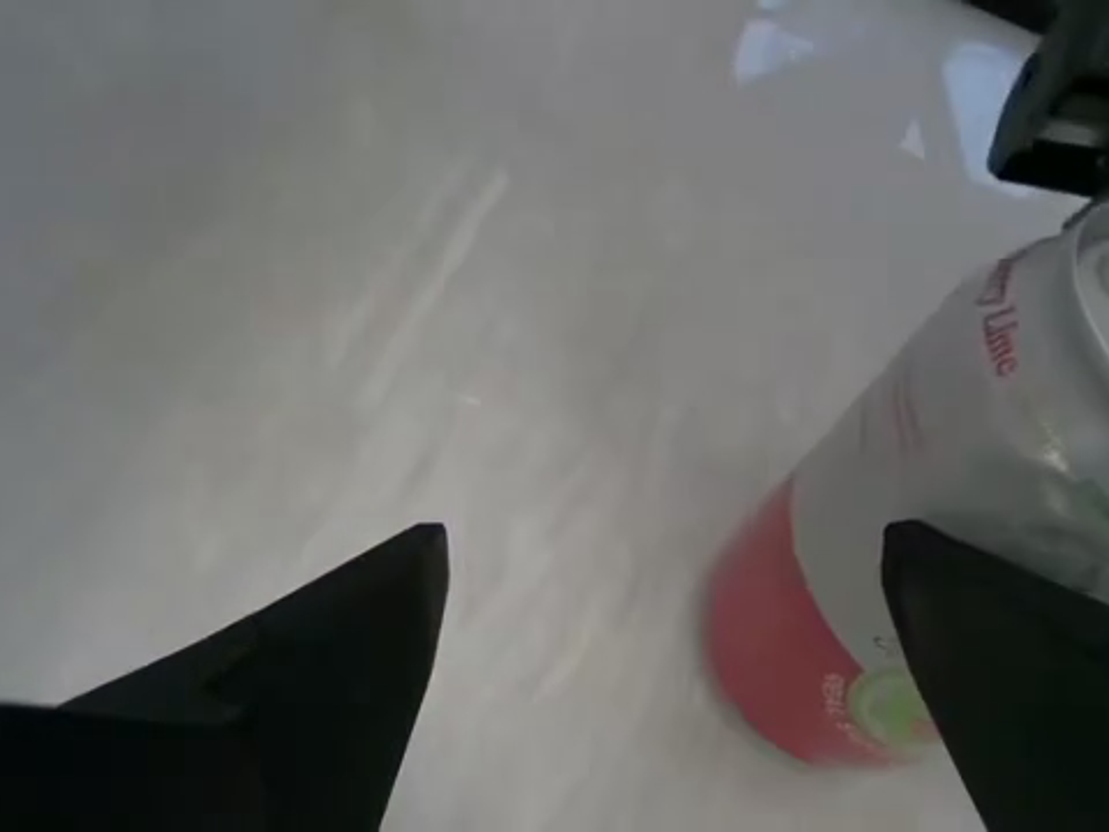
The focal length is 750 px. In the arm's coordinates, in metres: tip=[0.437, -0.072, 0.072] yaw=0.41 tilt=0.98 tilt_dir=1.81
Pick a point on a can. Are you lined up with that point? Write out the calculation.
Can: at (1091, 417)
Going straight down, the gripper lands at: (552, 702)
Error right in the image ≈ 0.043 m
Error up in the image ≈ 0.006 m
Image right, in the arm's axes = (cos(yaw), sin(yaw)) = (cos(0.41), sin(0.41)) = (0.917, 0.399)
Image up, in the arm's axes = (-sin(yaw), cos(yaw)) = (-0.399, 0.917)
Move = error right × image right + error up × image up = 0.043 × (0.917, 0.399) + 0.006 × (-0.399, 0.917) = (0.037, 0.023) m
Target = tip + move = (0.437, -0.072) + (0.037, 0.023) = (0.474, -0.049) m
Distance to move = √(0.037² + 0.023²) = 0.044 m
Lined up (within 0.02 m)? 0.044 ≥ 0.02, so no
